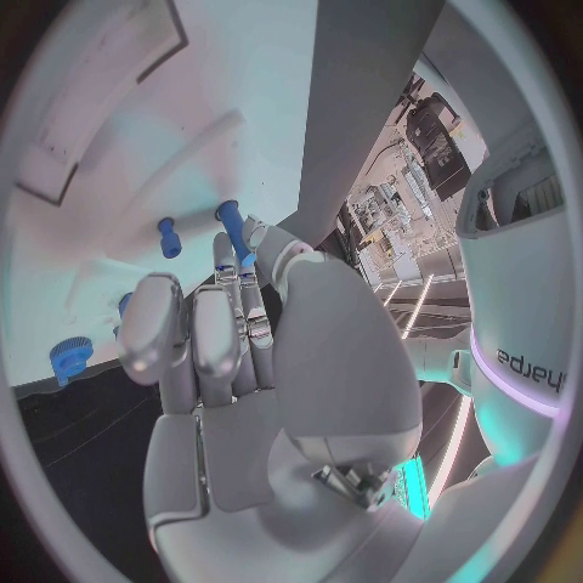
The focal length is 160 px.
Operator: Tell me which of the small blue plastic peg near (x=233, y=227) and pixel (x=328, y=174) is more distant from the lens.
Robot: Pixel (x=328, y=174).
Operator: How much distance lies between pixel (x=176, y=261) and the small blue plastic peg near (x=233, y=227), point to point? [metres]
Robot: Around 0.069m.
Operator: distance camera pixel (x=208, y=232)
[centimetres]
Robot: Around 13.9cm.
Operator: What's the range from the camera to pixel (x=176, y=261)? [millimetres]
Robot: Around 138mm.
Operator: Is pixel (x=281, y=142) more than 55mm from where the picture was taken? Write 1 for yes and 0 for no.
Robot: 1
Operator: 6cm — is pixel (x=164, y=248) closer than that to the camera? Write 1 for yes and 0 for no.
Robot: 0
